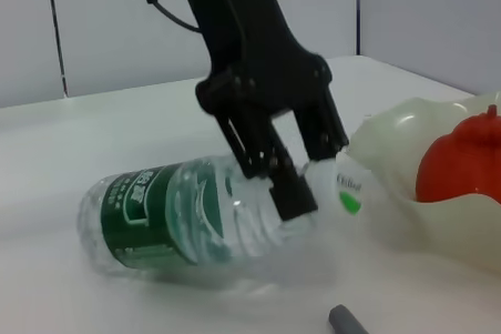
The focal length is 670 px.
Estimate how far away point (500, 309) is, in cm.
36.3
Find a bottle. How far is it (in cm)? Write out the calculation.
Position in the image: (195, 212)
Edge pixels: (185, 163), (204, 264)
Apparent size = sqrt((204 - 185)^2 + (264 - 163)^2) = 103 px
True size: about 5.4 cm
Depth = focal length * true size / apparent size = 670 * 5.4 / 103 = 35.1 cm
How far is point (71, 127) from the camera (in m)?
0.717
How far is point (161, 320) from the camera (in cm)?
37.3
